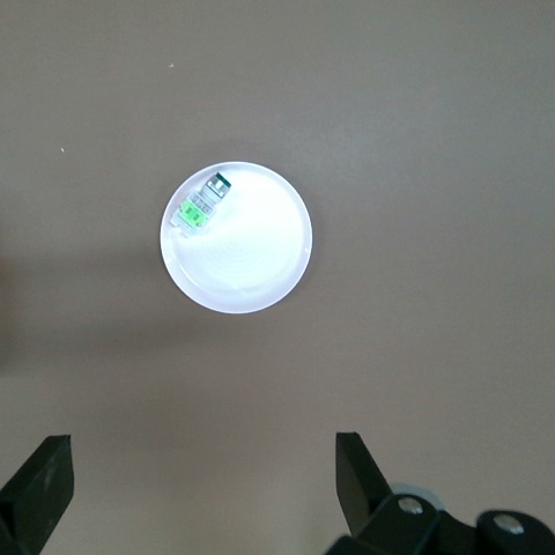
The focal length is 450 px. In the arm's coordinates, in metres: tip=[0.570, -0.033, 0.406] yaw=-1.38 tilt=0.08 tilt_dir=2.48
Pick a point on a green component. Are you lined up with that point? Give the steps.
Green component: pixel (204, 202)
Spot straight below the gripper: (242, 271)
Offset right in the picture ≈ -0.043 m
Offset up in the picture ≈ 0.087 m
Picture right, in the arm's axes = (cos(yaw), sin(yaw)) = (cos(-1.38), sin(-1.38)) = (0.190, -0.982)
Picture up, in the arm's axes = (-sin(yaw), cos(yaw)) = (0.982, 0.190)
Move = offset right × picture right + offset up × picture up = -0.043 × (0.190, -0.982) + 0.087 × (0.982, 0.190) = (0.077, 0.059) m
Goal = tip + move = (0.570, -0.033) + (0.077, 0.059) = (0.647, 0.026) m
Distance to move = √(0.077² + 0.059²) = 0.097 m
Lined up (within 0.02 m)? 0.097 ≥ 0.02, so no
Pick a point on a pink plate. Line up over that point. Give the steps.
Pink plate: pixel (253, 272)
Spot straight below the gripper: (242, 271)
Offset right in the picture ≈ 0.014 m
Offset up in the picture ≈ -0.001 m
Picture right, in the arm's axes = (cos(yaw), sin(yaw)) = (cos(-1.38), sin(-1.38)) = (0.190, -0.982)
Picture up, in the arm's axes = (-sin(yaw), cos(yaw)) = (0.982, 0.190)
Move = offset right × picture right + offset up × picture up = 0.014 × (0.190, -0.982) + (-0.001) × (0.982, 0.190) = (0.002, -0.014) m
Goal = tip + move = (0.570, -0.033) + (0.002, -0.014) = (0.572, -0.047) m
Distance to move = √(0.002² + (-0.014)²) = 0.014 m
Lined up already (within 0.02 m)? 0.014 < 0.02, so yes
